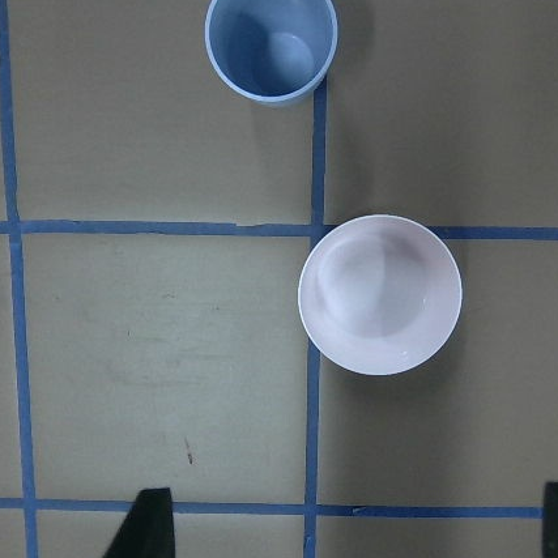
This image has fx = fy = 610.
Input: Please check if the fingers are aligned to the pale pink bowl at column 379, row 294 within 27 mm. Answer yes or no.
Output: no
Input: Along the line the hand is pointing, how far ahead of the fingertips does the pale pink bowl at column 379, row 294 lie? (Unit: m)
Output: 0.328 m
